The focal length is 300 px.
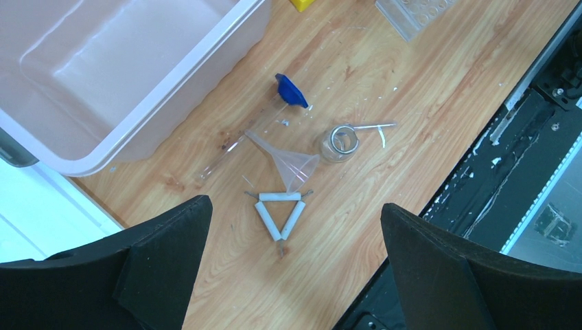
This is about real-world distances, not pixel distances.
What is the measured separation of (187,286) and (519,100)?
52.1 cm

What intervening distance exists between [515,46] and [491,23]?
51 millimetres

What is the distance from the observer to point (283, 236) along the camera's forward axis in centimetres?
38.6

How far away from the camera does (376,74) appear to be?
0.423 meters

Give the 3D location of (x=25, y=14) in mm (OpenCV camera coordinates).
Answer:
(-290, -165, 315)

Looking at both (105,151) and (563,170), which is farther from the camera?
(563,170)

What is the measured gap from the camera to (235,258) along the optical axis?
387mm

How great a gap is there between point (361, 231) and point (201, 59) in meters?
0.289

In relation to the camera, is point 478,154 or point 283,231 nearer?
point 283,231

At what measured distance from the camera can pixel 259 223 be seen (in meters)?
0.393

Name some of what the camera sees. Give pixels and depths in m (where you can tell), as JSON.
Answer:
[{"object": "blue cap", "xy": [291, 90], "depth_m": 0.362}, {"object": "clear funnel", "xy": [288, 163]}, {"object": "small clear jar", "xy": [338, 142]}, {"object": "white triangle", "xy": [279, 213], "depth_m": 0.395}]

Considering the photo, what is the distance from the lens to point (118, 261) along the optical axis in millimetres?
74

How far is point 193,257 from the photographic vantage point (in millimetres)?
127

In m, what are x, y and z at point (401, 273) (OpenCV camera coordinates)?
(0.042, 0.042, 0.118)

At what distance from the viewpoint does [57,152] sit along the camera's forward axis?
24.4 cm

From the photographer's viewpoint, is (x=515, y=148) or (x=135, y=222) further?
(x=515, y=148)

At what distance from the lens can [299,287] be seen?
1.286 feet

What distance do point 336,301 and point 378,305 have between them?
0.058 meters
